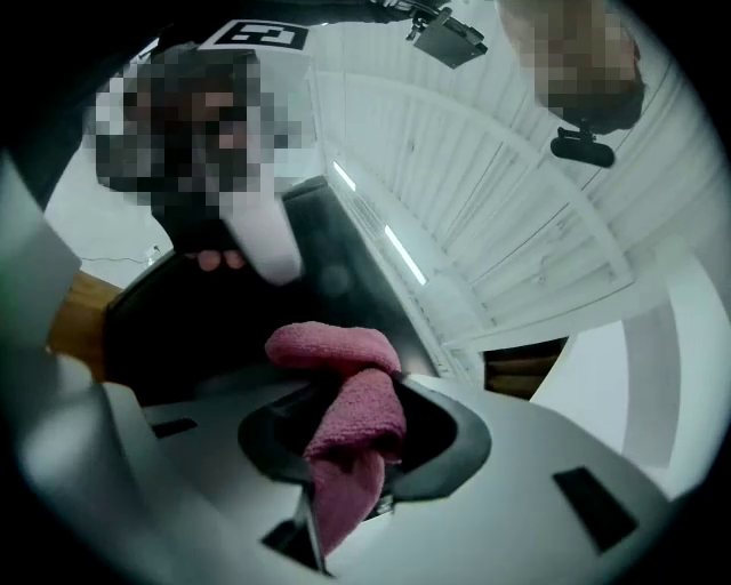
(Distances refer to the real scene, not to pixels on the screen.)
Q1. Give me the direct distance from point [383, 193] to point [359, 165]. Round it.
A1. 1.0 meters

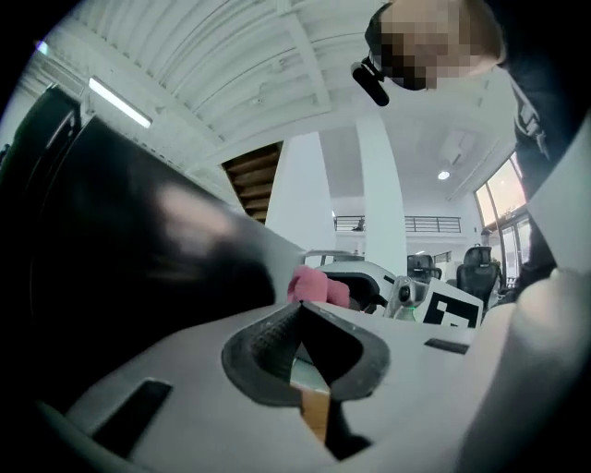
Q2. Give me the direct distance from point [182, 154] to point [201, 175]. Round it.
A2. 0.6 meters

